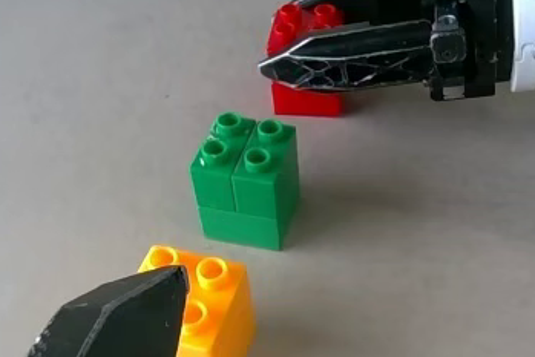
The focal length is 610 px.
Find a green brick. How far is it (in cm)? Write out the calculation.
Pixel: (216, 158)
Edge pixels: (208, 206), (230, 112)
Size in the image = sqrt((230 - 208)^2 + (206 - 112)^2) = 97 px
True size: about 3.6 cm
Distance from the camera = focal length * true size / size in the image = 610 * 3.6 / 97 = 22.6 cm
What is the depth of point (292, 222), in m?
0.238
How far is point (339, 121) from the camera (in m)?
0.276
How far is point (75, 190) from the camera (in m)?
0.246
